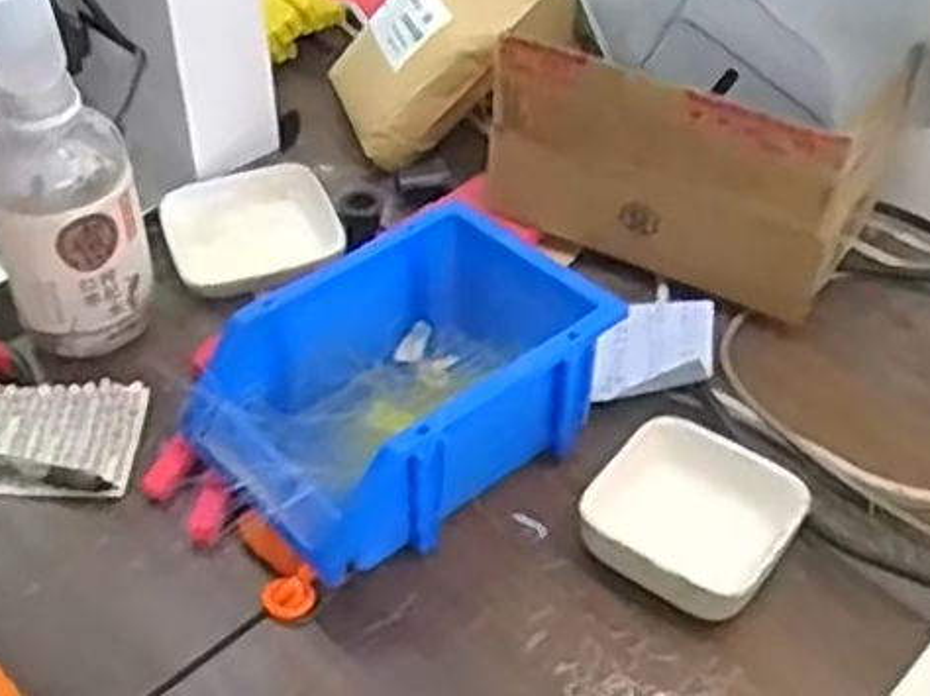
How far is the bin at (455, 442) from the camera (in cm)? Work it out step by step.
Endpoints: (248, 502), (572, 269)
Real size ≈ 19.1 cm
Apparent size = sqrt((572 - 248)^2 + (502 - 269)^2) = 399 px
Focal length ≈ 1220 px
Depth = focal length * real size / apparent size = 1220 * 19.1 / 399 = 58.4 cm
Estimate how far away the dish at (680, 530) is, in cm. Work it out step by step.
Endpoints: (606, 463), (775, 565)
Real size ≈ 8.9 cm
Apparent size = sqrt((775 - 606)^2 + (565 - 463)^2) = 197 px
Depth = focal length * real size / apparent size = 1220 * 8.9 / 197 = 55.1 cm
